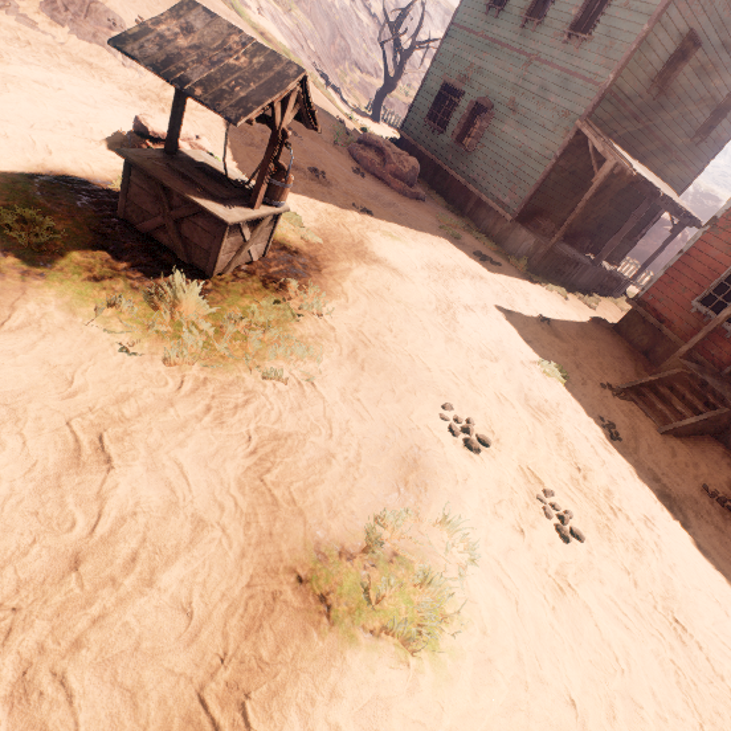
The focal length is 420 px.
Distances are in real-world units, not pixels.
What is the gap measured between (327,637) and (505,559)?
1.94 metres

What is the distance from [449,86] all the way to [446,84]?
0.34 metres

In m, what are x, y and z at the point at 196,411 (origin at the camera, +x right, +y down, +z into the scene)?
(-1.43, 0.39, 3.56)

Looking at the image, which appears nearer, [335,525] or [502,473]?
[335,525]

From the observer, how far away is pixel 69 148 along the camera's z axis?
5932 mm

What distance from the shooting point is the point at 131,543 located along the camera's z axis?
2.53 metres

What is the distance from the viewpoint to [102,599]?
224 centimetres

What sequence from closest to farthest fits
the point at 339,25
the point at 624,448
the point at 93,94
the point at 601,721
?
1. the point at 601,721
2. the point at 624,448
3. the point at 93,94
4. the point at 339,25

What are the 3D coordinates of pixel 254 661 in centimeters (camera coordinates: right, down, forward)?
(-62, 166, 231)

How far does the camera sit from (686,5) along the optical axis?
11488 millimetres

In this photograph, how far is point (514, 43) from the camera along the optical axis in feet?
47.9

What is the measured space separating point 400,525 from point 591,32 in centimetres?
1552

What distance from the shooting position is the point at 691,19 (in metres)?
11.9

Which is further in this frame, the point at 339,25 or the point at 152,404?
the point at 339,25

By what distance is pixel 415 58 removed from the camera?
42262 millimetres

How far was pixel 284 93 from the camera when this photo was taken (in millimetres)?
4348

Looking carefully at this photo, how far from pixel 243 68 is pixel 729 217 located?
12395 millimetres

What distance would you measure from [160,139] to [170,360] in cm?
471

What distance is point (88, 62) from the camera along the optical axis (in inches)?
357

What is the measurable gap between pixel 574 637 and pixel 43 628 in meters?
3.81

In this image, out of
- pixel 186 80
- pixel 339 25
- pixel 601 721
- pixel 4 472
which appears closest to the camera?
pixel 4 472

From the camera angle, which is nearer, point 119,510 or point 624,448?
point 119,510

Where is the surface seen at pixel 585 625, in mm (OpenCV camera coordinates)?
(1933, 2287, 3682)
